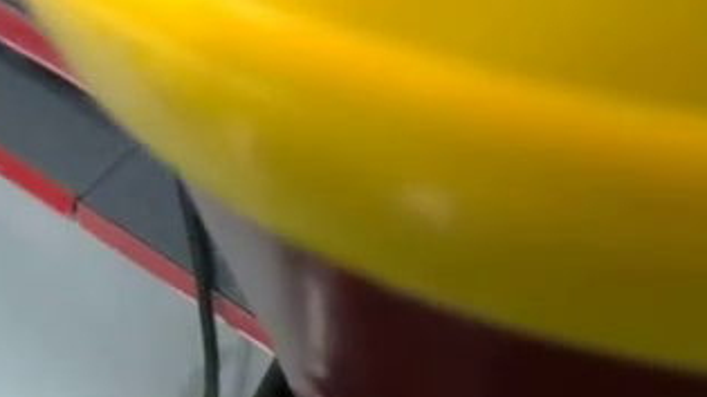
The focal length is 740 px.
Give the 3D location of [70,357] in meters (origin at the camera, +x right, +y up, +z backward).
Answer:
(-0.418, -0.243, -1.188)

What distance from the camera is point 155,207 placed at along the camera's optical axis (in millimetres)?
1182

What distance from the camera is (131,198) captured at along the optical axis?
1.195 m

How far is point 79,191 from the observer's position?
1.215 m

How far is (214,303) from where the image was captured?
3.596 ft

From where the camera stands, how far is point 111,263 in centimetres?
124.5

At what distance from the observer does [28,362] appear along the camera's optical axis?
1.196m

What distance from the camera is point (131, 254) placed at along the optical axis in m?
1.175

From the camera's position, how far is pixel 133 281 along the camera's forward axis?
122.5cm

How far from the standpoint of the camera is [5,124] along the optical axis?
4.263 feet
